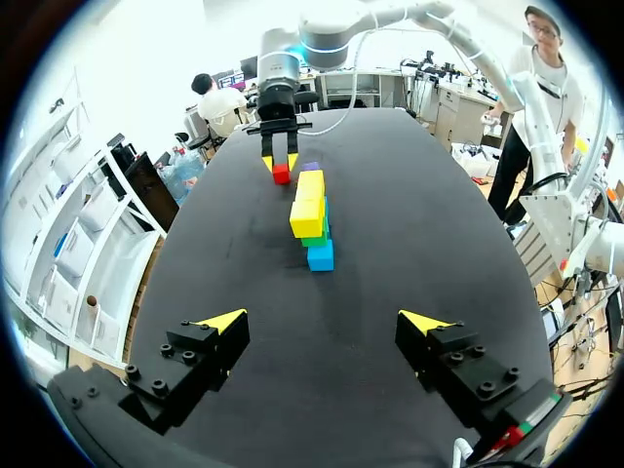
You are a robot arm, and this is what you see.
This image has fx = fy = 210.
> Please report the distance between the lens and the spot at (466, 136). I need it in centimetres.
Approx. 145.8 centimetres.
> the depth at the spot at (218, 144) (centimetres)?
Approx. 198.1 centimetres.
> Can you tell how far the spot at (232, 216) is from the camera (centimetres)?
Approx. 35.9 centimetres.
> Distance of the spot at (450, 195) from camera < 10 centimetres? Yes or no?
No.
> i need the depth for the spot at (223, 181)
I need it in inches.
Approx. 17.5 inches.
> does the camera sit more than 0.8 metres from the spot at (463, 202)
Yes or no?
No.
